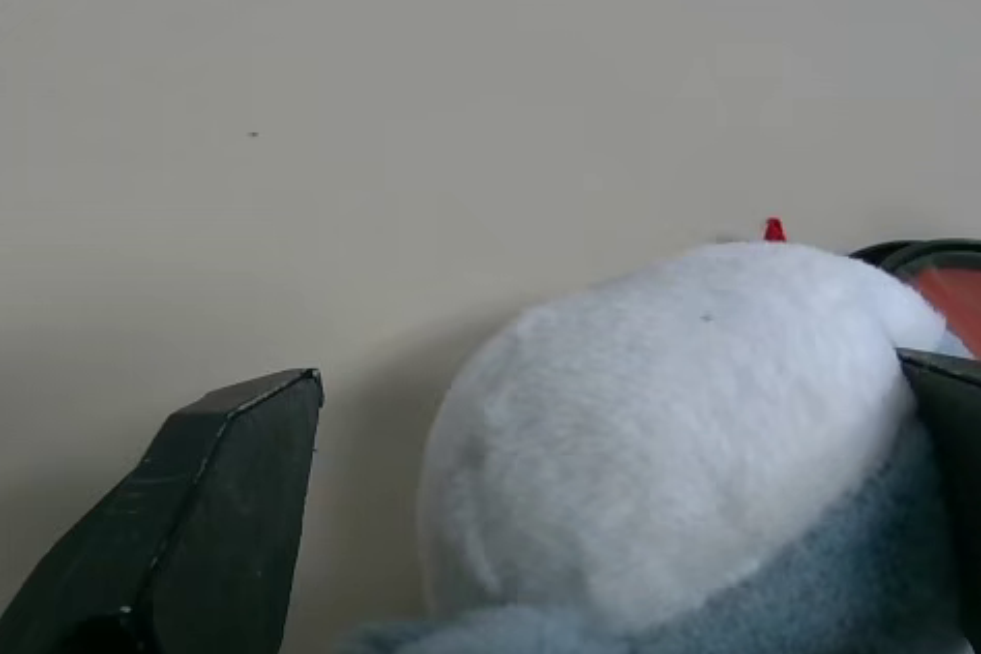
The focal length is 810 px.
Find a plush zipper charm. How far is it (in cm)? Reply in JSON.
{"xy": [684, 458], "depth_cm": 8.1}
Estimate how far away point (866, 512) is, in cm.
8.5
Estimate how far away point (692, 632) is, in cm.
7.6
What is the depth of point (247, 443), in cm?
7.9
